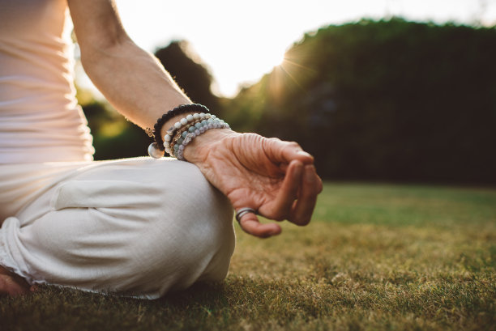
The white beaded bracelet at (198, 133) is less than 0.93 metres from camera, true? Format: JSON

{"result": true}

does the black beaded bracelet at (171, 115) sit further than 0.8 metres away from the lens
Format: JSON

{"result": false}

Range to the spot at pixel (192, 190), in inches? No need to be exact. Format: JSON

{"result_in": 19}

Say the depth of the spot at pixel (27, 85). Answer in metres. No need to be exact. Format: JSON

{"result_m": 0.57}

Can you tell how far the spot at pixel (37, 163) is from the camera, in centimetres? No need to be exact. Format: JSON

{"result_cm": 56}

